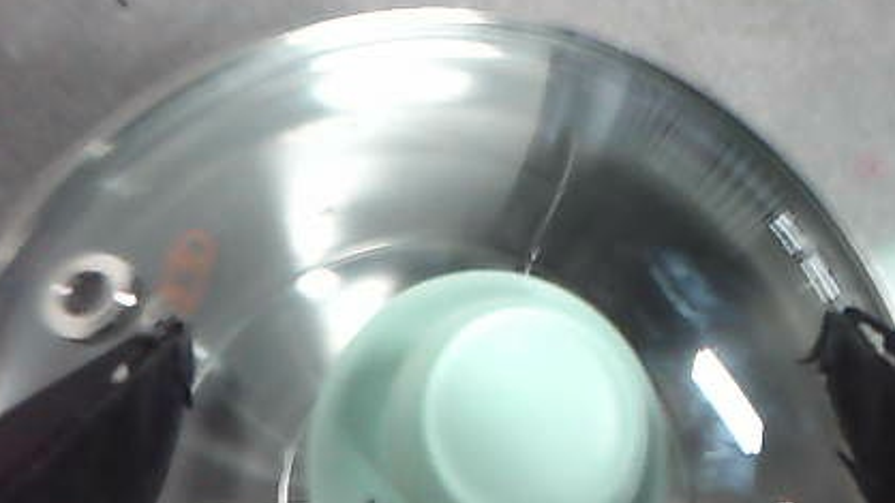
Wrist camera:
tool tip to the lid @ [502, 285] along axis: 1cm.
